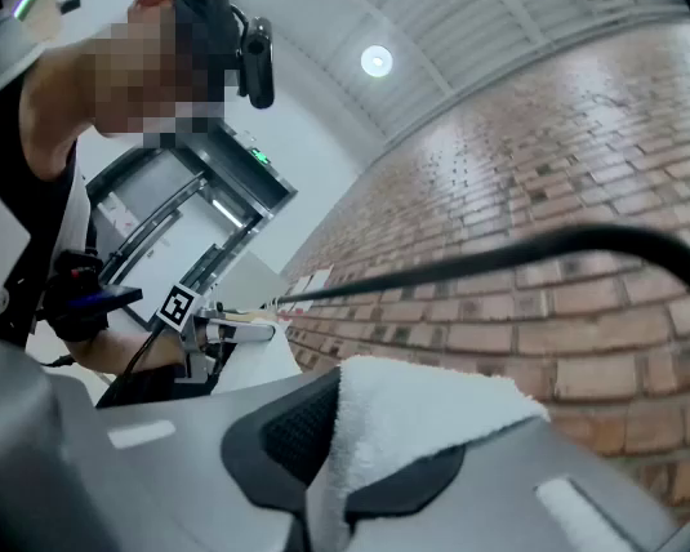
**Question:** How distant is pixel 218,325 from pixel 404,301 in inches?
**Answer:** 16.1 inches

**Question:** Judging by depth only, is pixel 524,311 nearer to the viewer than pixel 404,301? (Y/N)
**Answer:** Y

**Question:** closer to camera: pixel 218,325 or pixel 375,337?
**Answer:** pixel 218,325

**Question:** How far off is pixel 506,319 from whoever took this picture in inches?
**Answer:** 10.3 inches

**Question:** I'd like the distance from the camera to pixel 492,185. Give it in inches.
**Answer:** 19.5 inches

